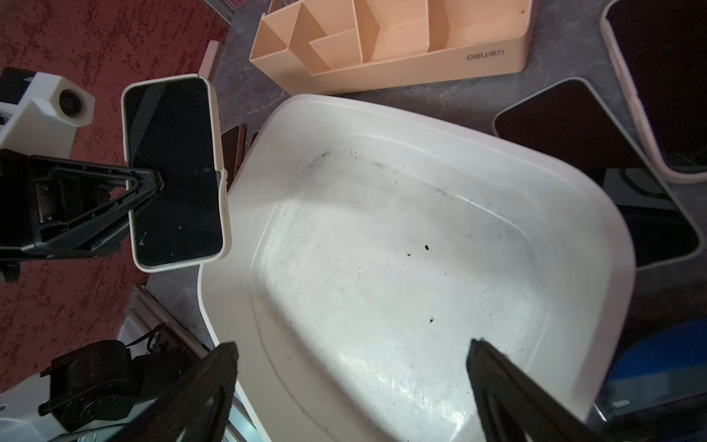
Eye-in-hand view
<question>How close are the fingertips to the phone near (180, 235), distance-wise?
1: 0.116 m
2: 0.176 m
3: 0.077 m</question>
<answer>2</answer>
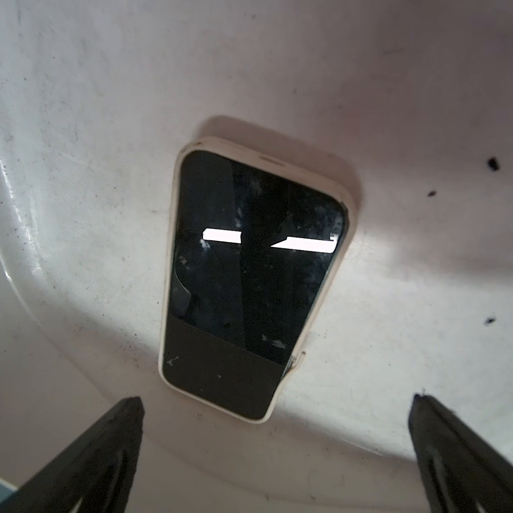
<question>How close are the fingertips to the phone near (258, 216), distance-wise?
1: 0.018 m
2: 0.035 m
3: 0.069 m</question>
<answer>3</answer>
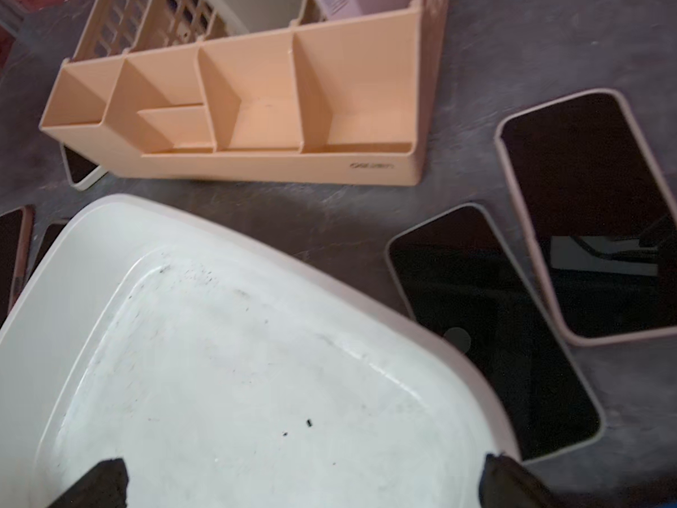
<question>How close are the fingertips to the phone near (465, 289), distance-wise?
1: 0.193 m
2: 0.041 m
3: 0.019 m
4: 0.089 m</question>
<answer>1</answer>
